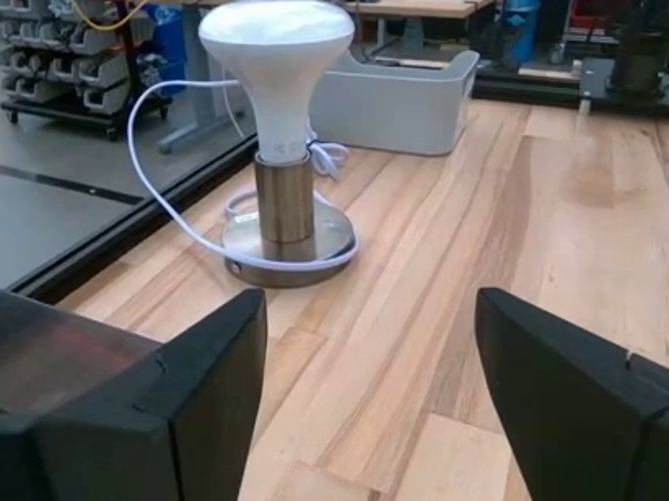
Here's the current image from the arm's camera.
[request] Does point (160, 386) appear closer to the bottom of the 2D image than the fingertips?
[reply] yes
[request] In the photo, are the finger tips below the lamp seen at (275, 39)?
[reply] yes
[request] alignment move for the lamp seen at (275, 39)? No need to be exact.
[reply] 4 cm to the left / 5 cm up
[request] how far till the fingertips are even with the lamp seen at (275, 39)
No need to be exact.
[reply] 21 cm
